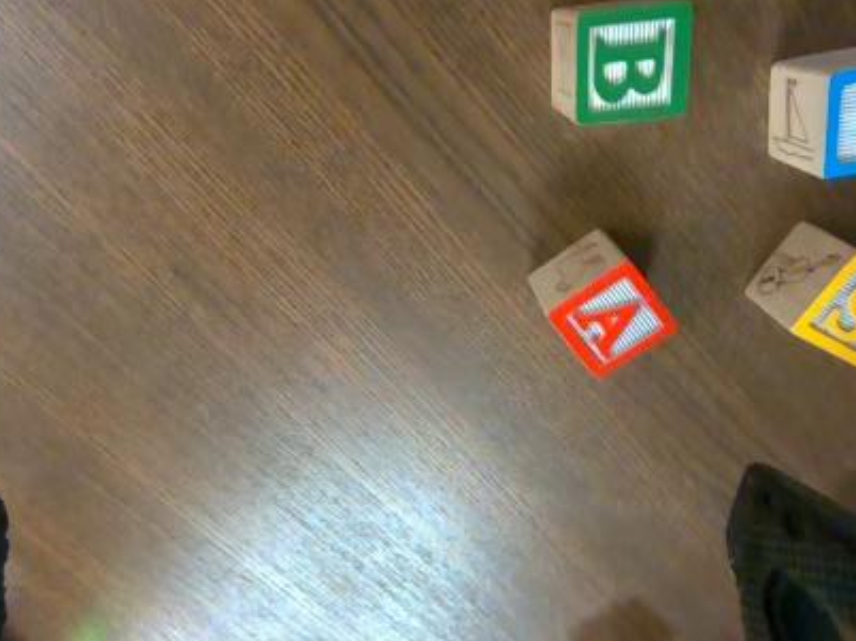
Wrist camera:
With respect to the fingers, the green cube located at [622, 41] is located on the right.
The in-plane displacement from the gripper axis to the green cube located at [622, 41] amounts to 2.9 inches to the right and 1.9 inches up.
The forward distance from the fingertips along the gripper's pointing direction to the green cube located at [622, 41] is 4.8 inches.
